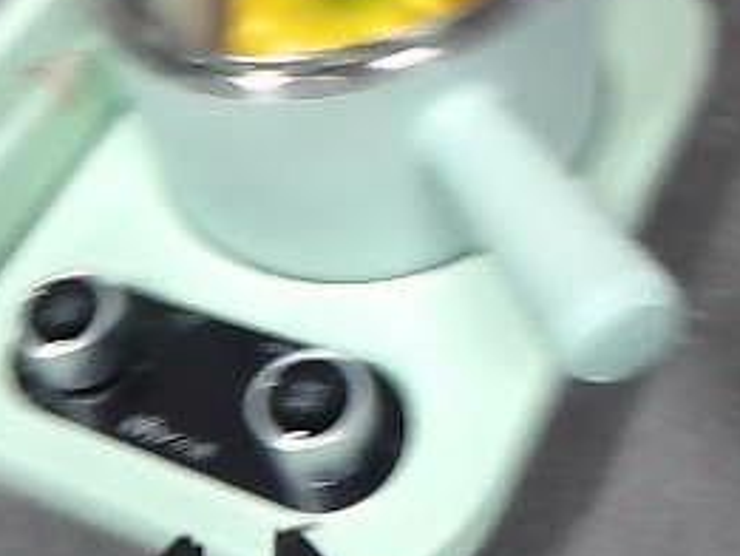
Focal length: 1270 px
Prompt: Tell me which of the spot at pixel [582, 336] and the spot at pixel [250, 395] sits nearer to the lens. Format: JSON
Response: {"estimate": "spot at pixel [582, 336]"}

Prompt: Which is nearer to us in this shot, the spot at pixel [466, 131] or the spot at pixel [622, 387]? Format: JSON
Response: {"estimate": "spot at pixel [466, 131]"}

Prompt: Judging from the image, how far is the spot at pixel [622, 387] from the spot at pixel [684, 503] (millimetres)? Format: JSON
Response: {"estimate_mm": 44}

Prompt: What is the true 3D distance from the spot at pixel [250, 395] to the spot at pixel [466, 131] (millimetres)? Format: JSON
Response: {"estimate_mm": 100}

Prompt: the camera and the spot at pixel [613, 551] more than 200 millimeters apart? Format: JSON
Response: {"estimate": true}

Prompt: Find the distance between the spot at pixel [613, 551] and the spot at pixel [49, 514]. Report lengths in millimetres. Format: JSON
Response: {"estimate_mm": 182}

